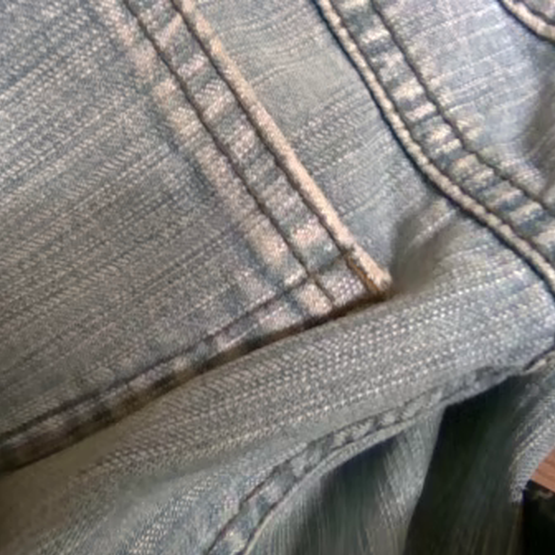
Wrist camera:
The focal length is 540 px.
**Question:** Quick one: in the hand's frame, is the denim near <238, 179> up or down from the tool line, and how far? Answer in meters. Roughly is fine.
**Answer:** up: 0.05 meters

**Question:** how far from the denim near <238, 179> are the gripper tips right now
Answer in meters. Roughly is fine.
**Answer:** 0.06 meters

